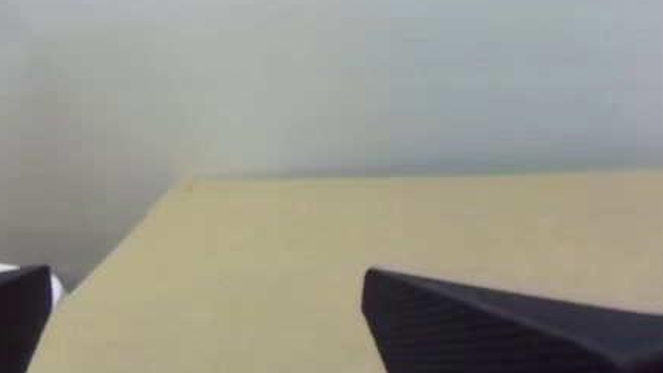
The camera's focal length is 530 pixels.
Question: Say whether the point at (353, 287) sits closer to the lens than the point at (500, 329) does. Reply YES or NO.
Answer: NO

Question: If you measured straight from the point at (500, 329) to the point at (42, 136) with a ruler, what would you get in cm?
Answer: Looks like 66.3 cm.

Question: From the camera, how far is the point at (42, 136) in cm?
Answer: The point at (42, 136) sits about 60.2 cm away.

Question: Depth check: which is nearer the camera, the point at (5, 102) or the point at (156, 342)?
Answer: Should be the point at (156, 342).

